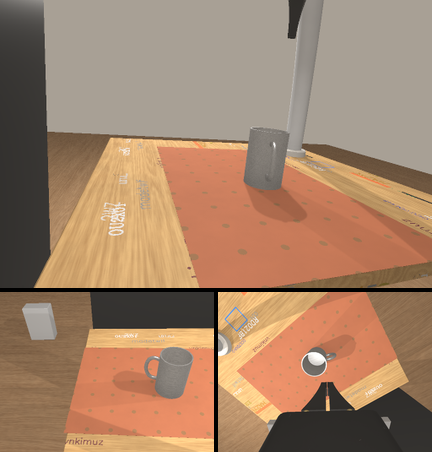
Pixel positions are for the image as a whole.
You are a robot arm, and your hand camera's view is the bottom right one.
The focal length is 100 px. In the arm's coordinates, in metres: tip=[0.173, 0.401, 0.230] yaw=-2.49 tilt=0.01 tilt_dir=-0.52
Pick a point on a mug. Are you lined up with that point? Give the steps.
Mug: pixel (316, 361)
Where the gripper would land: (326, 352)
Gap right in the image ≈ -0.043 m
Gap up in the image ≈ -0.035 m
Image right, in the arm's axes = (cos(yaw), sin(yaw)) = (cos(-2.49), sin(-2.49)) = (-0.795, -0.606)
Image up, in the arm's axes = (-sin(yaw), cos(yaw)) = (0.606, -0.795)
Move = gap right × image right + gap up × image up = -0.043 × (-0.795, -0.606) + (-0.035) × (0.606, -0.795) = (0.013, 0.054) m
Goal = tip + move = (0.173, 0.401) + (0.013, 0.054) = (0.186, 0.455) m
Length of the move = √(0.013² + 0.054²) = 0.056 m
Lined up (within 0.02 m)? 0.056 ≥ 0.02, so no
